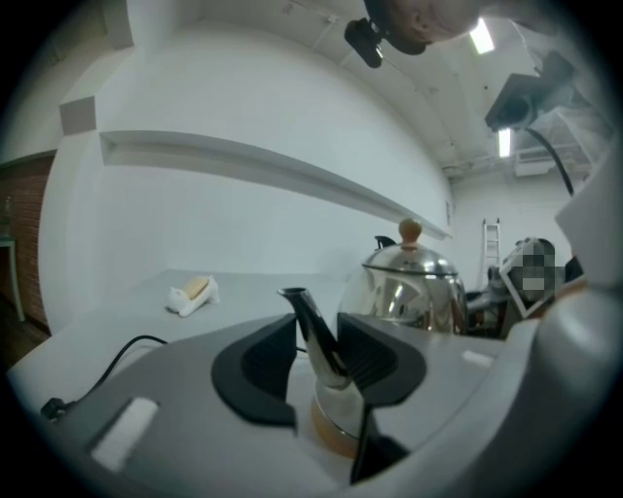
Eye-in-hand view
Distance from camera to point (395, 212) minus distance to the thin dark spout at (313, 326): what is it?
About 145.9 centimetres
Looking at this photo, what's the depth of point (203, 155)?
About 66.7 centimetres
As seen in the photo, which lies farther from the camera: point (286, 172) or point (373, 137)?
Point (373, 137)
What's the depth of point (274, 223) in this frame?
About 91.0 centimetres
